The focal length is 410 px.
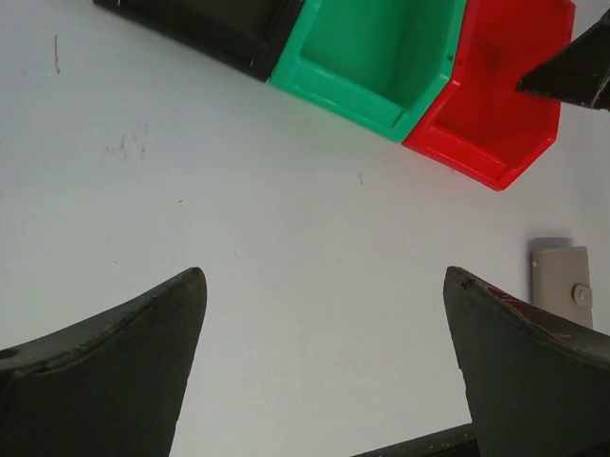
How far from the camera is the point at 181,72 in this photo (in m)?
0.312

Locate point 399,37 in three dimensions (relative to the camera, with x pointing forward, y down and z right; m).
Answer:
(0.368, -0.174, 0.087)

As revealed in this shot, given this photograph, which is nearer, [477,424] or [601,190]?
[477,424]

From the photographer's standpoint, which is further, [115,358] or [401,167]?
[401,167]

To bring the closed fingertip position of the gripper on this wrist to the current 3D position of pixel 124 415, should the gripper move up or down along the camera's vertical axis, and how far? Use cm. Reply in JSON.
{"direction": "down", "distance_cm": 2.3}

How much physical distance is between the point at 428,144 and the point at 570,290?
0.242m

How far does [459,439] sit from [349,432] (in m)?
0.125

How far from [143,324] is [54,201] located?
8.69 inches

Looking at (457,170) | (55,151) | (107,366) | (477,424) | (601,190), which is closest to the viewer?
(107,366)

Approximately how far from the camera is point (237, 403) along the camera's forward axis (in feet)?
1.023

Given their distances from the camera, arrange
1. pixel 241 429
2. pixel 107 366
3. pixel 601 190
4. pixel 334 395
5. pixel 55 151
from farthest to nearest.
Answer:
pixel 601 190 → pixel 334 395 → pixel 241 429 → pixel 55 151 → pixel 107 366

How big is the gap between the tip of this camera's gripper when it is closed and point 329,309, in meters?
0.200

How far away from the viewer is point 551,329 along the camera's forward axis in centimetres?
8.4

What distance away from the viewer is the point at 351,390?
346 mm

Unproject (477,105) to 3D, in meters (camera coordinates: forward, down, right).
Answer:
(0.407, -0.126, 0.176)

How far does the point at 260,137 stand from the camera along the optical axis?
0.330 metres

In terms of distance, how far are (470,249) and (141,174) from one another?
0.306m

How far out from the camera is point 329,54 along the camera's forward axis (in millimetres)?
355

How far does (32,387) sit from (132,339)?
0.031 m

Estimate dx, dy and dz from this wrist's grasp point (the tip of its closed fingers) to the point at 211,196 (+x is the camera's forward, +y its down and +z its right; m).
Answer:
(0.165, -0.042, -0.077)

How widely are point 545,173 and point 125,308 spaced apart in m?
0.474

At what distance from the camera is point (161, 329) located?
0.367ft

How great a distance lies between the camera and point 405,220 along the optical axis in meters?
0.375

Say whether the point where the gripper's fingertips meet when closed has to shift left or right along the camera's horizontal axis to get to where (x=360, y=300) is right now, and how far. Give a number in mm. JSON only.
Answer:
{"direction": "right", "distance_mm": 42}

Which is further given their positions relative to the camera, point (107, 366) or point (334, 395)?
point (334, 395)

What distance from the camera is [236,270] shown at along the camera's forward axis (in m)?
0.317

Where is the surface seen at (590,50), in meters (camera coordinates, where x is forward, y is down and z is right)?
(0.303, -0.138, 0.222)
